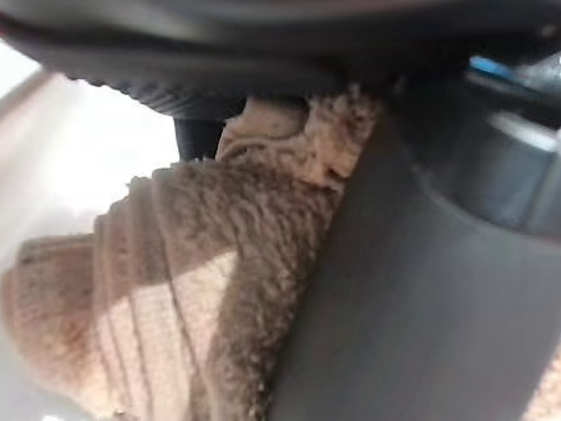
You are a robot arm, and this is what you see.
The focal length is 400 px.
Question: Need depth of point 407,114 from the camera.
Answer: It's about 6.1 centimeters away.

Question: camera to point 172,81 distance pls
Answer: The camera is 6.6 centimeters from point 172,81.

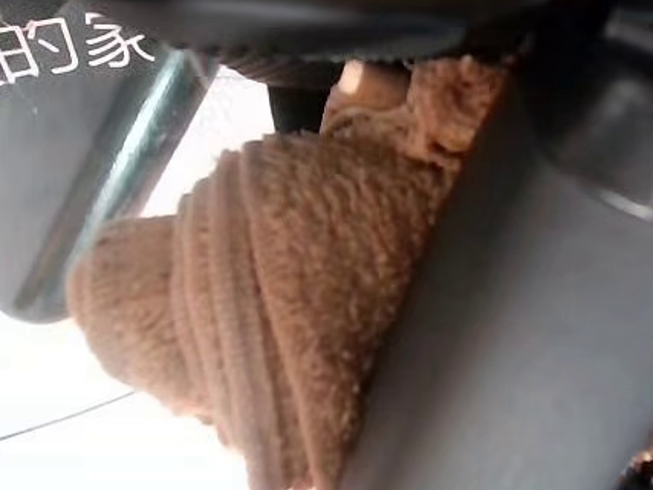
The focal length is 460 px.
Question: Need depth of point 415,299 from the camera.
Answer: It's about 7.5 centimeters away.

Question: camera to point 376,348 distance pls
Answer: The camera is 8.2 centimeters from point 376,348.

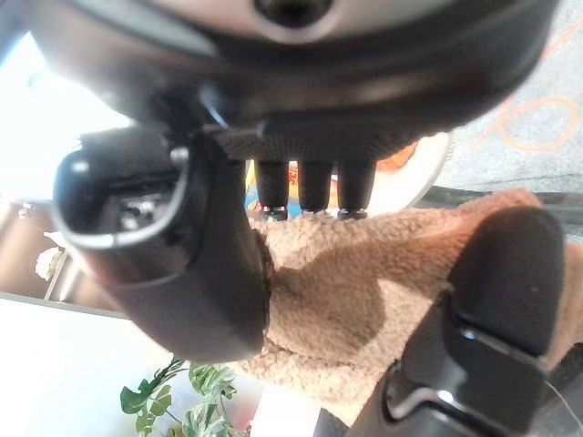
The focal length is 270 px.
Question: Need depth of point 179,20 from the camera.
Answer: It's about 3.9 centimeters away.

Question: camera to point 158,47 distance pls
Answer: The camera is 4.2 centimeters from point 158,47.

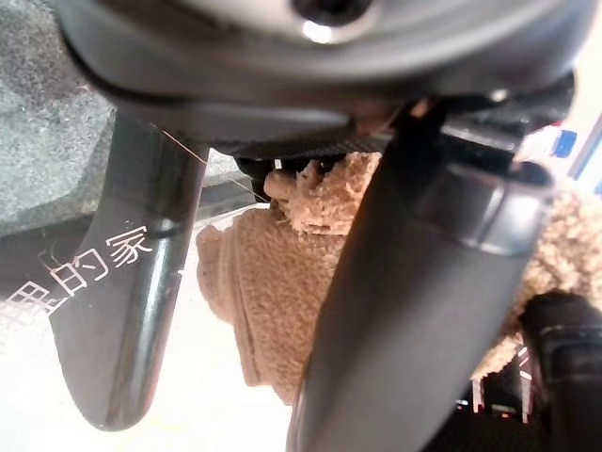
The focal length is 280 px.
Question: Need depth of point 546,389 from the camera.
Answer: It's about 6.9 centimeters away.

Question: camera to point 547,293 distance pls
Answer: The camera is 8.4 centimeters from point 547,293.

